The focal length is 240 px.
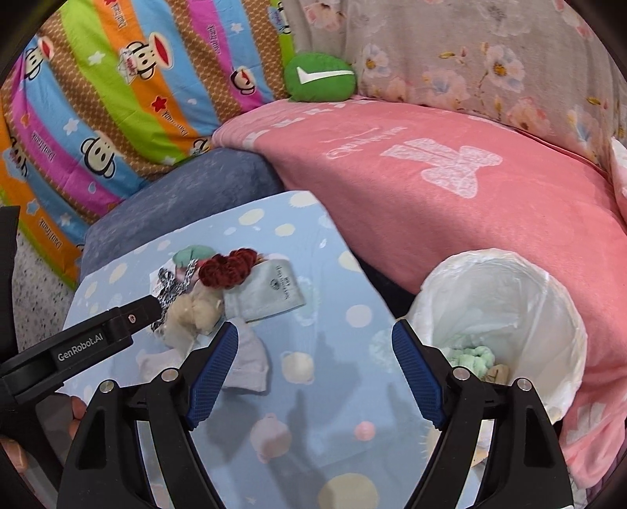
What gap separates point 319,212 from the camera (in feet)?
1.389

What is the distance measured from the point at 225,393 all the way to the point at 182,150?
971 mm

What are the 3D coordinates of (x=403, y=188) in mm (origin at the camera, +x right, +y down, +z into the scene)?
(148, -125, 375)

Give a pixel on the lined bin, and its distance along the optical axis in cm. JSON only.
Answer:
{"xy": [506, 312], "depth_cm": 29.8}

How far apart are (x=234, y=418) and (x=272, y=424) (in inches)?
1.60

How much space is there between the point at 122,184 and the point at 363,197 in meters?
0.898

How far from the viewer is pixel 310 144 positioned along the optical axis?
54.6 centimetres

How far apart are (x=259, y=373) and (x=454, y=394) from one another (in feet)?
0.616

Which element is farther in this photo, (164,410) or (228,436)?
(228,436)

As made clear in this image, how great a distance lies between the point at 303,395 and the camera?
0.696ft

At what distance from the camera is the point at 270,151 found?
64.7 cm

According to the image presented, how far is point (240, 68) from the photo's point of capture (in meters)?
0.771

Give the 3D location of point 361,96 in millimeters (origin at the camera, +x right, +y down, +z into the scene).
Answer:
(235, -835, 996)

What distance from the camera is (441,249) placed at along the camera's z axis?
364mm

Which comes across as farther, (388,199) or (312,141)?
(312,141)

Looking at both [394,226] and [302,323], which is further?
[394,226]

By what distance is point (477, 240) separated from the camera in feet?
0.983

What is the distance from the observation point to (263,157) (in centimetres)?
71.9
